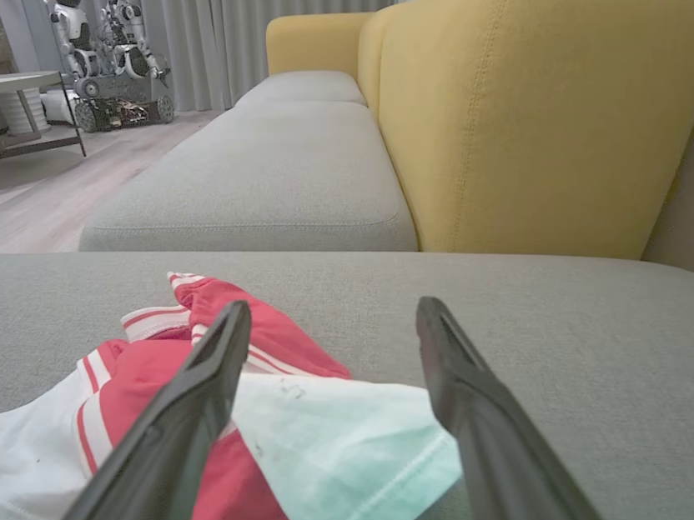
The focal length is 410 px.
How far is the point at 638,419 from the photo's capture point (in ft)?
0.843

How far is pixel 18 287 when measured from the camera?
0.396 meters

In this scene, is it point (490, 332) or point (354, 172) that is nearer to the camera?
point (490, 332)

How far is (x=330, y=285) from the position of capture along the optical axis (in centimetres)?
39.0

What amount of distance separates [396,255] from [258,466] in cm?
33.1

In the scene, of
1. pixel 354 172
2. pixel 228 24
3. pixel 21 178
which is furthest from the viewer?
pixel 228 24

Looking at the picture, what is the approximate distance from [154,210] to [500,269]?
0.529 meters

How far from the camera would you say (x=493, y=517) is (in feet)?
0.203

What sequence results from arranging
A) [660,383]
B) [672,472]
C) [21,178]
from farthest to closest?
1. [21,178]
2. [660,383]
3. [672,472]

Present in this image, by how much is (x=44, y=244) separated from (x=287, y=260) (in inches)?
51.15

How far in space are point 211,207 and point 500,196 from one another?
434 millimetres

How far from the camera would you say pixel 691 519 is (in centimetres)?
20.3

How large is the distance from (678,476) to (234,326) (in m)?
0.269

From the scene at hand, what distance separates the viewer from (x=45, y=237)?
1.369m

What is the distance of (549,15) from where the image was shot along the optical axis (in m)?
0.466

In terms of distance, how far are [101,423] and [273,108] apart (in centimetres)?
124.6

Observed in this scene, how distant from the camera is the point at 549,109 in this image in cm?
50.1

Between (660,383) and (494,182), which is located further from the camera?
(494,182)

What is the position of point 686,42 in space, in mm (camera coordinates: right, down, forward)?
(381, -244, 472)

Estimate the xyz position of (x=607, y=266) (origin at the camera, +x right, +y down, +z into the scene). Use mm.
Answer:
(288, 7, 463)

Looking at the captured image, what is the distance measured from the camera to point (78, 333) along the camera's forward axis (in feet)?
1.053

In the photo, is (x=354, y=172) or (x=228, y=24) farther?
(x=228, y=24)

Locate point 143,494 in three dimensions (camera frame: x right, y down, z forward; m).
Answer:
(-0.030, 0.035, 0.058)
